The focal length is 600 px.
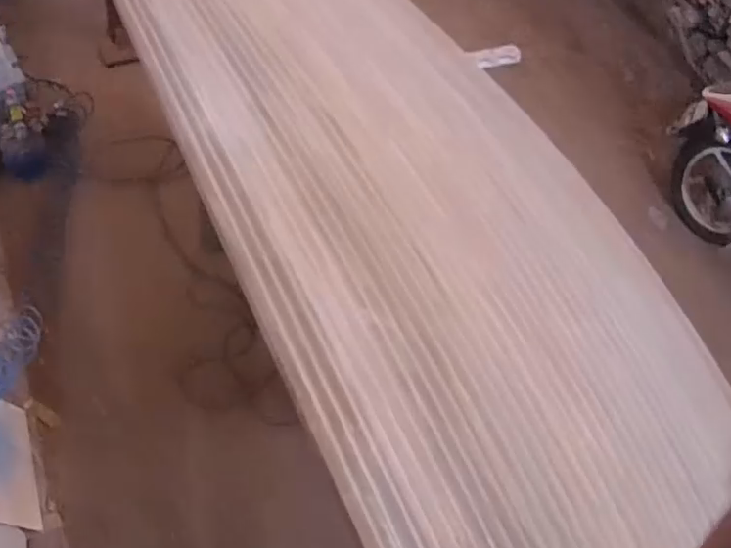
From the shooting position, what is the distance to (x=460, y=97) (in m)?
1.253

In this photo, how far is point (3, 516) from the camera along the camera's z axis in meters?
1.144

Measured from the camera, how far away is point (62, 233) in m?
1.696

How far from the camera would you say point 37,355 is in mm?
1388

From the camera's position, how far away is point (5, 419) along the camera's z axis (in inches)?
50.30

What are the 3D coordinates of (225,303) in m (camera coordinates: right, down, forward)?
(-0.400, 0.085, 1.702)

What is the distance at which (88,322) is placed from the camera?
1.533 m

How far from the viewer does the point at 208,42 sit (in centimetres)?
120.3

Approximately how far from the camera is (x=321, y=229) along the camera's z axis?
987 millimetres

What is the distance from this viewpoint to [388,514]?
0.759 m

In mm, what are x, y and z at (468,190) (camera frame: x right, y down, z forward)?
(192, -150, 1092)
